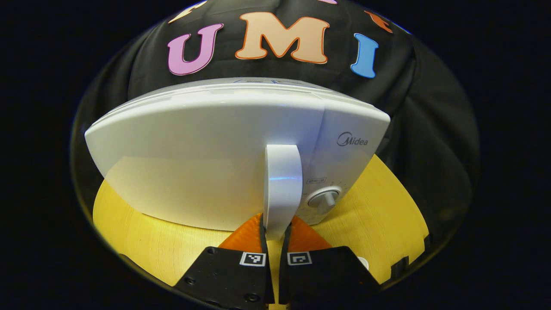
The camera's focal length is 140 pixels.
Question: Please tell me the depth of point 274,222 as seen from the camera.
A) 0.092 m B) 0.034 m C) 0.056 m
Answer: A

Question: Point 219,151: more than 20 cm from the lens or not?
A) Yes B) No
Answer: B

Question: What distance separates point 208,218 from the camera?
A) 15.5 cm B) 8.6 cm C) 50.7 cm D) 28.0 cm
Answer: A

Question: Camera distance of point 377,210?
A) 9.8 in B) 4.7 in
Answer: A

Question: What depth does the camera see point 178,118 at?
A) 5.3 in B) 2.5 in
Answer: B

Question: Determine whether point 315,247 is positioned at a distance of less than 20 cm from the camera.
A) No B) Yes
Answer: B

